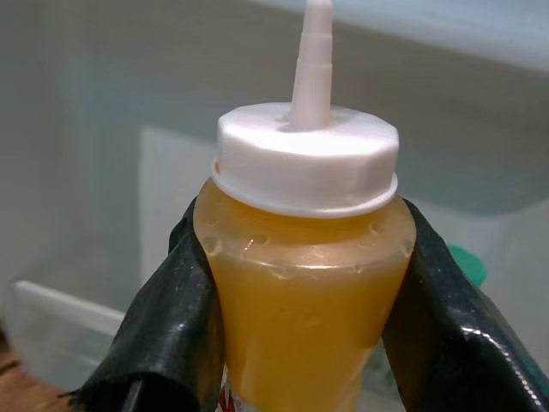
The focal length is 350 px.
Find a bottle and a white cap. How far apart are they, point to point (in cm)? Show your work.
Bottle: pixel (305, 231), depth ≈ 5.8 cm
White cap: pixel (304, 158), depth ≈ 5.4 cm
Offset in the image plane ≈ 1.2 cm
Depth offset = 5.8 − 5.4 = 0.4 cm
Straight-line distance = √(offset in the image plane² + depth offset²) = √(1.2² + 0.4²) = 1.3 cm
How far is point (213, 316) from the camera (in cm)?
6.0
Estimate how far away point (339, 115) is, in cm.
6.9
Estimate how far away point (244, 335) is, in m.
0.065
